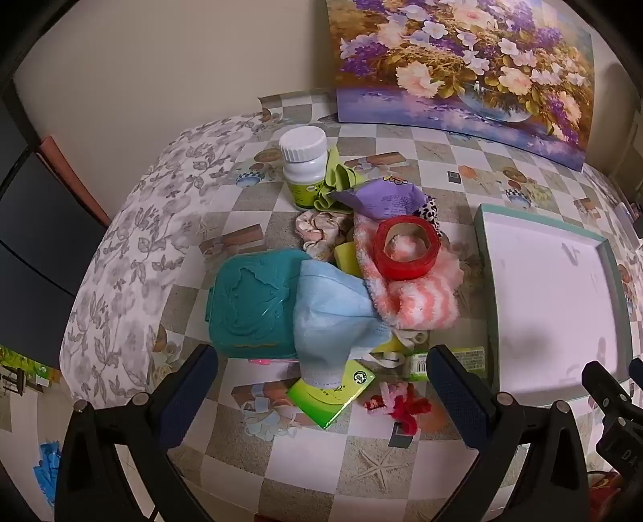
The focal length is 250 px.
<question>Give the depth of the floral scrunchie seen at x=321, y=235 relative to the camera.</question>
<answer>Around 0.259 m</answer>
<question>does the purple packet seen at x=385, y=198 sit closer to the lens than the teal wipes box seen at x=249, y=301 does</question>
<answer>No</answer>
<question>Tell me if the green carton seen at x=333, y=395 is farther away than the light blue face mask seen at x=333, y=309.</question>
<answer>Yes</answer>
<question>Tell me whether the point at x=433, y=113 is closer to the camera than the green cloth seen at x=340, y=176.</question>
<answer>No</answer>
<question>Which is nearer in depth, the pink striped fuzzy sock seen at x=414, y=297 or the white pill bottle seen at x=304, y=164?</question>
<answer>The pink striped fuzzy sock</answer>
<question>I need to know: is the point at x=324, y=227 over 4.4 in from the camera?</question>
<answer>Yes</answer>
